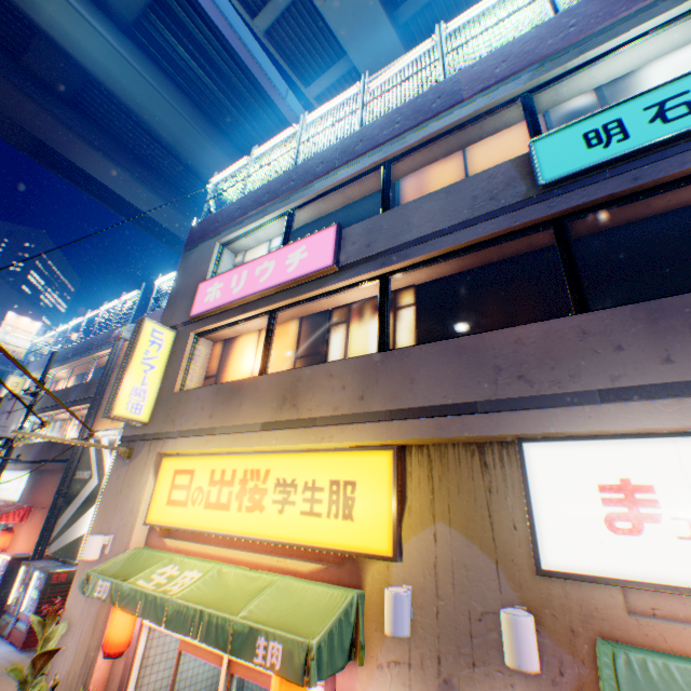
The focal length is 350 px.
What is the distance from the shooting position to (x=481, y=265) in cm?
588

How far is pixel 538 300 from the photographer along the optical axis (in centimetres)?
511

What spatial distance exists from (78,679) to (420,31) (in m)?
24.2

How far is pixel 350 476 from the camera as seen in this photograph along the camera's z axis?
5035mm

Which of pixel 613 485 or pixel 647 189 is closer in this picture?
pixel 613 485

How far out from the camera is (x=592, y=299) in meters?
4.72

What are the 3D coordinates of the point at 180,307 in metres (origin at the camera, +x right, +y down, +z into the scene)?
(-4.69, -1.09, 9.85)

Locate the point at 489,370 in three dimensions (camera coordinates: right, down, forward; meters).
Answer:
(1.85, 0.33, 4.43)

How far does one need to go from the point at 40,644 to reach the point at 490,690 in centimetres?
788

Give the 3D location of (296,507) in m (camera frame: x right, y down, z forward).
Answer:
(-0.76, 2.50, 5.32)

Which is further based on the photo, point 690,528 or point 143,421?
point 143,421

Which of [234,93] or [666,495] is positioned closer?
[666,495]

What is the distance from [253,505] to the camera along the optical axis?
579 cm

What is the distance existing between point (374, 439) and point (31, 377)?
4075 millimetres

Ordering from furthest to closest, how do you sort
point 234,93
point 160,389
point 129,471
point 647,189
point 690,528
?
point 234,93 > point 160,389 > point 129,471 > point 647,189 > point 690,528

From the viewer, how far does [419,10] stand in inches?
592

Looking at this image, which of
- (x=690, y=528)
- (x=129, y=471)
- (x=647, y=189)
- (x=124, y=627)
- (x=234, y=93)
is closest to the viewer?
(x=690, y=528)

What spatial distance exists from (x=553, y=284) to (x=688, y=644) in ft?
13.3

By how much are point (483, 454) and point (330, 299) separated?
165 inches

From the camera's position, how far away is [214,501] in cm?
631

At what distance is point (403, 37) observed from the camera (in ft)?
51.9

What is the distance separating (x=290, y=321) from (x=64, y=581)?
1236 cm

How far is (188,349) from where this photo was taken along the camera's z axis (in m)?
8.77
